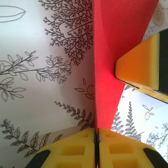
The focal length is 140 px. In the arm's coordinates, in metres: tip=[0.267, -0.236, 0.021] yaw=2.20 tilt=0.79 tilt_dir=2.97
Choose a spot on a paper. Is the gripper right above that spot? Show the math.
Paper: at (121, 42)
Where the gripper would land: (90, 131)
Offset right in the picture ≈ 0.031 m
Offset up in the picture ≈ 0.073 m
Picture right, in the arm's axes = (cos(yaw), sin(yaw)) = (cos(2.20), sin(2.20)) = (-0.589, 0.808)
Picture up, in the arm's axes = (-sin(yaw), cos(yaw)) = (-0.808, -0.589)
Move = offset right × picture right + offset up × picture up = 0.031 × (-0.589, 0.808) + 0.073 × (-0.808, -0.589) = (-0.077, -0.018) m
Goal = tip + move = (0.267, -0.236) + (-0.077, -0.018) = (0.190, -0.254) m
Length of the move = √((-0.077)² + (-0.018)²) = 0.079 m
Lined up (within 0.02 m)? 0.079 ≥ 0.02, so no
